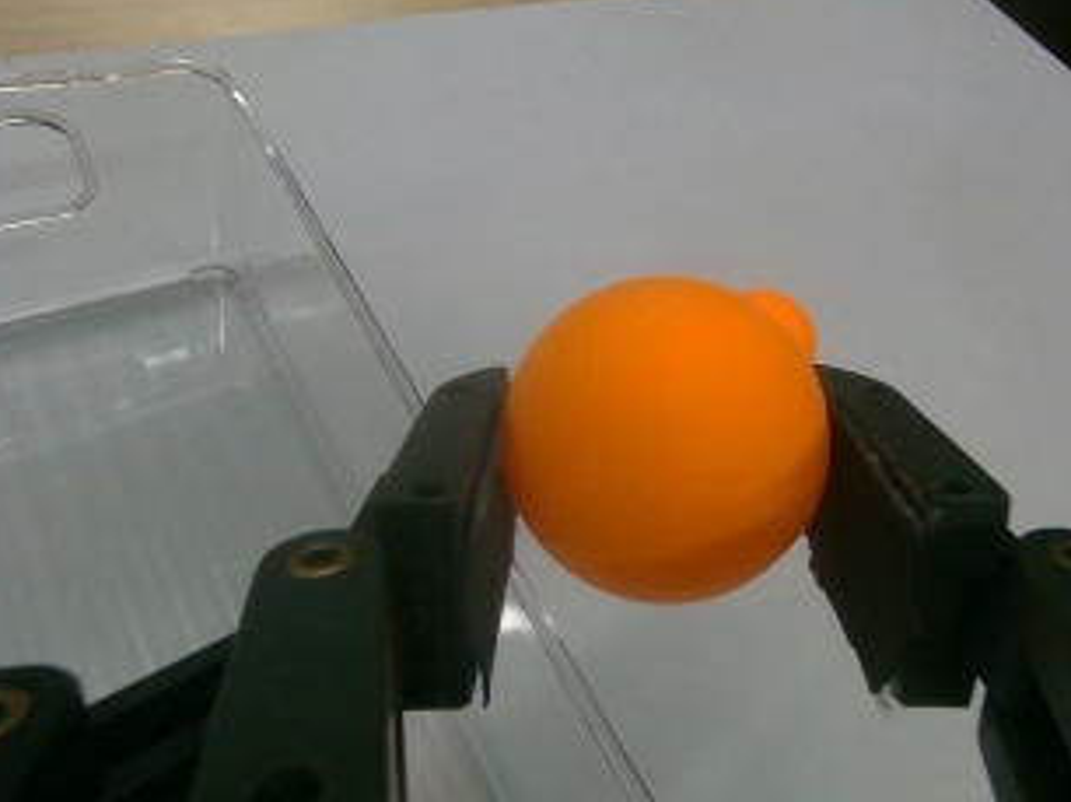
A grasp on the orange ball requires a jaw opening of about 3 centimetres.
